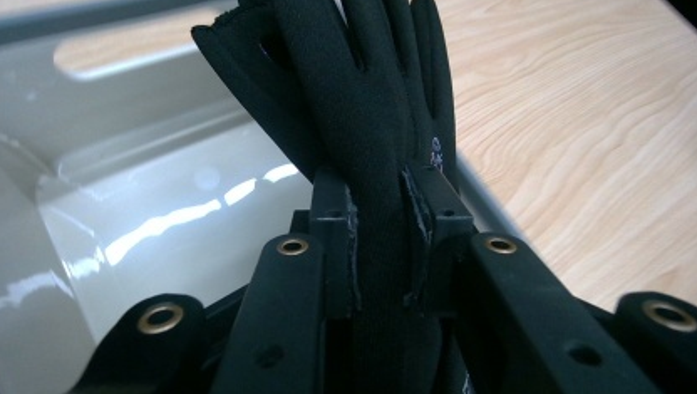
How far from the camera would you say the glove at x=362, y=121 is, in cm? Approximately 9.6 centimetres.
Can you tell how far point x=669, y=207 is from the camera, in cm? Approximately 33.0 centimetres.
Find the distance between point x=530, y=88 and the camera. In cm, please. Approximately 34.9 centimetres.
